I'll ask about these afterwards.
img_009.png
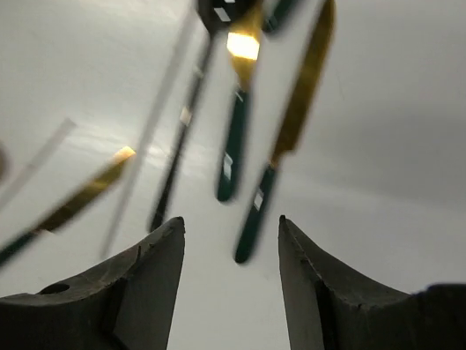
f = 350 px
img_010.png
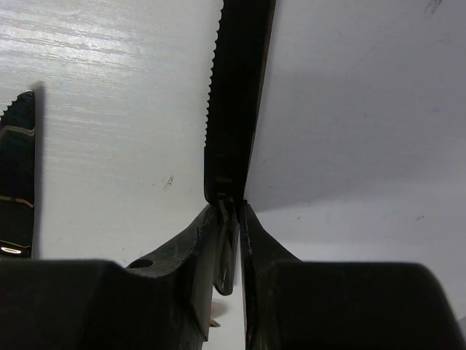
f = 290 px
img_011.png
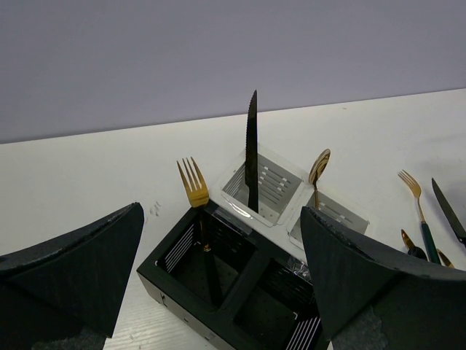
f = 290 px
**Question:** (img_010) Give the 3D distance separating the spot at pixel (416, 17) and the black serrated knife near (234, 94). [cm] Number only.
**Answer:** 6.2

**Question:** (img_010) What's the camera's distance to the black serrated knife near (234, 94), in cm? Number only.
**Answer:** 10.1

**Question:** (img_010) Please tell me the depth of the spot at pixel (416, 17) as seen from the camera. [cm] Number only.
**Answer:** 8.7

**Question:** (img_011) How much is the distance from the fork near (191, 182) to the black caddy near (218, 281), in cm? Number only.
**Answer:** 15.2

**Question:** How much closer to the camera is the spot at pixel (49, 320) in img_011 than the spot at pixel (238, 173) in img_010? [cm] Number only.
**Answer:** 5.1

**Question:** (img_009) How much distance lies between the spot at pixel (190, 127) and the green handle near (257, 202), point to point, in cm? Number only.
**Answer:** 7.2

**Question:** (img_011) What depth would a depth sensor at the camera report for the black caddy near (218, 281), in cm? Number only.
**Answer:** 37.6

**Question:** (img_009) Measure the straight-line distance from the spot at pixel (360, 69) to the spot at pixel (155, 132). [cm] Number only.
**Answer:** 14.2

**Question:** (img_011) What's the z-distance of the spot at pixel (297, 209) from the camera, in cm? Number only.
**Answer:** 33.5

